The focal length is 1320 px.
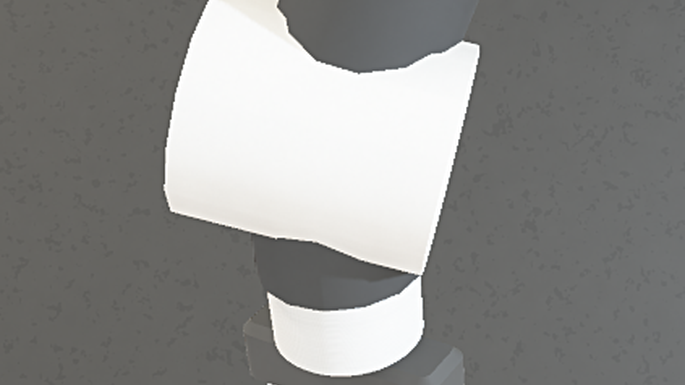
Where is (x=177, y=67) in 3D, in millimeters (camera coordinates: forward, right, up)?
(976, -120, 91)

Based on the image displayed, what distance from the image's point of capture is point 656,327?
3.032 feet

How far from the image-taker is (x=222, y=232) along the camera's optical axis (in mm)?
952

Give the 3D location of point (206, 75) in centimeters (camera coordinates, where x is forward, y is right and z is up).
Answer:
(54.0, -5.5, 4.7)

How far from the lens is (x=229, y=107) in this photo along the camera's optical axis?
537 millimetres

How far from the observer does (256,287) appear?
0.944m

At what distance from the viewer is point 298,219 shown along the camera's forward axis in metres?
0.554

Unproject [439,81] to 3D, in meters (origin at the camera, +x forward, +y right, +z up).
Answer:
(0.540, 0.040, 0.045)

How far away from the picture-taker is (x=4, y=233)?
960 millimetres

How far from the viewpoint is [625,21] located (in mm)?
965

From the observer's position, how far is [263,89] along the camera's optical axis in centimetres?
53.8

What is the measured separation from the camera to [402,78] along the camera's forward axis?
1.769 feet
